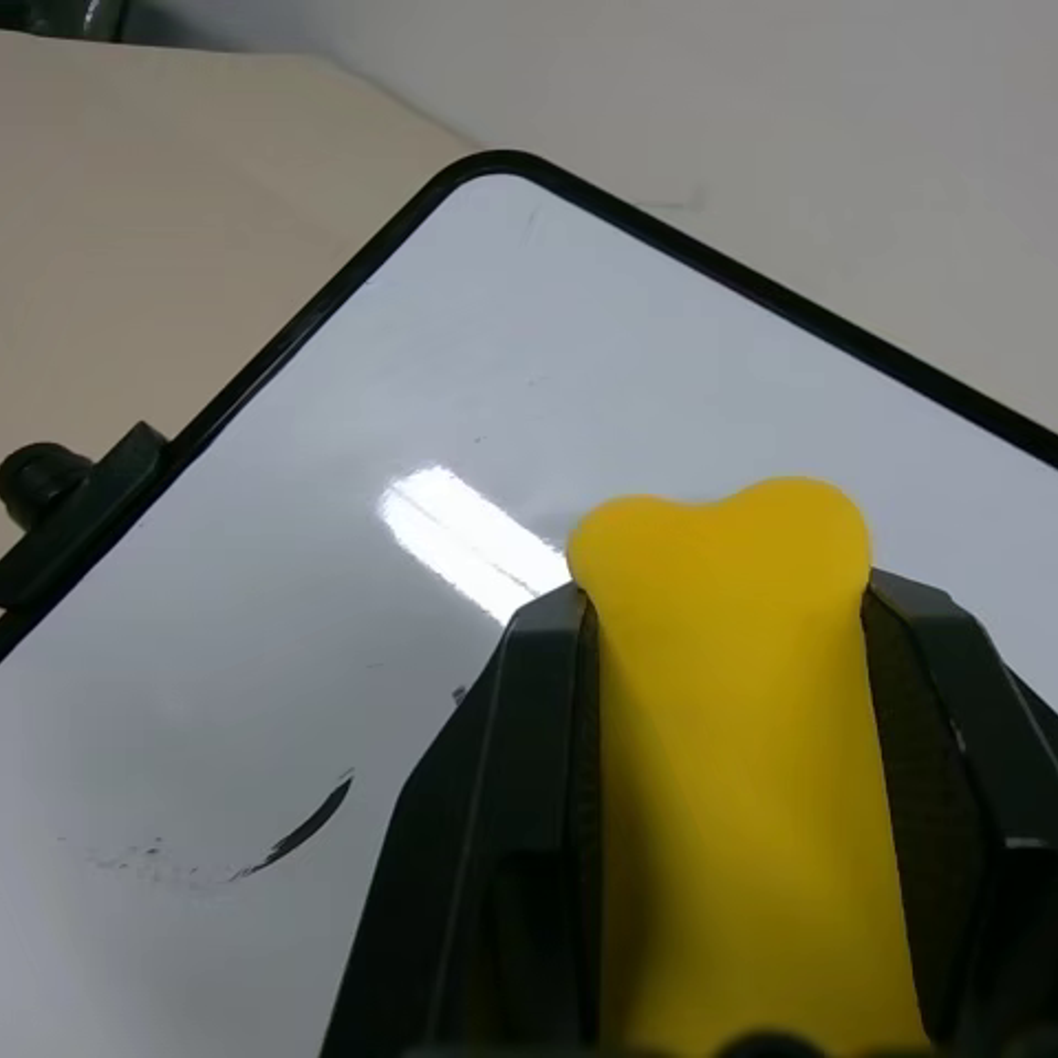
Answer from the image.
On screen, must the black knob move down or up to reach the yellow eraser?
down

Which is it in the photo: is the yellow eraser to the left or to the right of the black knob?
right

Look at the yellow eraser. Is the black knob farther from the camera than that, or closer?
farther

